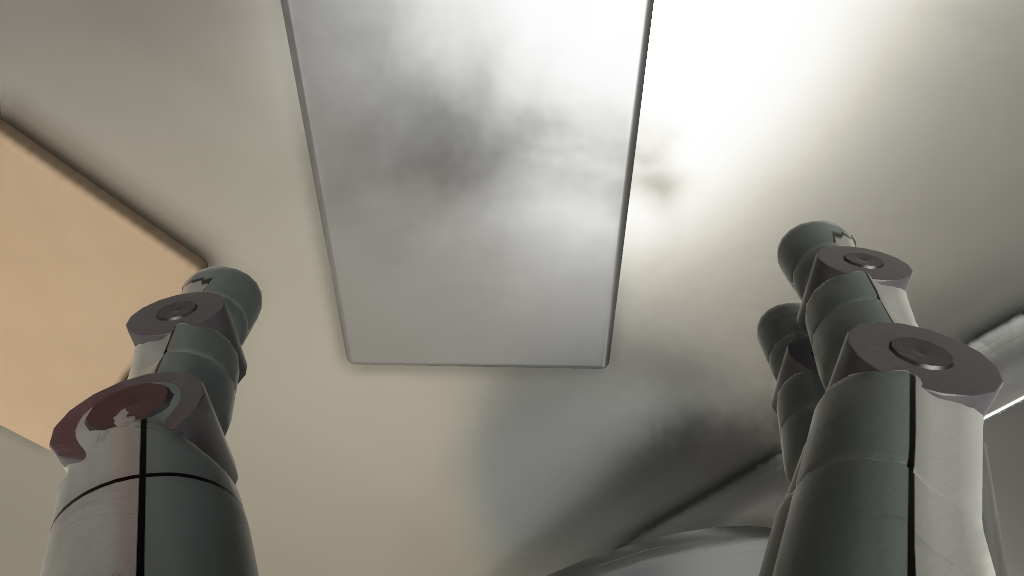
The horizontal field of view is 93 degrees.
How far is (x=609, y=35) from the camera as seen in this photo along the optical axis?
15.7 cm

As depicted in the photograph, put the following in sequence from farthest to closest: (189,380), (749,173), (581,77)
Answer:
(749,173) > (581,77) > (189,380)

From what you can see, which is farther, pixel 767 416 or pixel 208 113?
pixel 767 416

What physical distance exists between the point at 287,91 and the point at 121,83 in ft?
0.195

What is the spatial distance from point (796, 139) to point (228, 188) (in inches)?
8.53

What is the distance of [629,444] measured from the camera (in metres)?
0.251

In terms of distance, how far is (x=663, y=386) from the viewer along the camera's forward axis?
23.3cm

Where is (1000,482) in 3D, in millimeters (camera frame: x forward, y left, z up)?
(253, -254, -101)

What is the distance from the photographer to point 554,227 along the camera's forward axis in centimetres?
18.8

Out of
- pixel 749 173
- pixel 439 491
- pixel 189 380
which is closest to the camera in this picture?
pixel 189 380

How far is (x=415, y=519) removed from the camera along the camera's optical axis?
0.282m

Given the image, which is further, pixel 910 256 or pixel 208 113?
pixel 910 256

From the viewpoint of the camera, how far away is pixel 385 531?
287 millimetres

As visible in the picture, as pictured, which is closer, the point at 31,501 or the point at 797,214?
the point at 797,214

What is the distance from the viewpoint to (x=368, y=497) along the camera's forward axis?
274mm

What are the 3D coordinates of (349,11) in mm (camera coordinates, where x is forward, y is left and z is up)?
(155, 52, 88)

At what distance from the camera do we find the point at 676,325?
217mm

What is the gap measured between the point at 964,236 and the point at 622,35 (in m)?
0.162

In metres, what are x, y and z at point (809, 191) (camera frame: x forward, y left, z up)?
(0.188, -0.115, 0.037)

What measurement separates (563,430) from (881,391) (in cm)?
19.7

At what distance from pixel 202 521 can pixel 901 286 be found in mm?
118

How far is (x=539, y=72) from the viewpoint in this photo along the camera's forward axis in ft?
0.533

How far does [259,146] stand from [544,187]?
0.356 ft
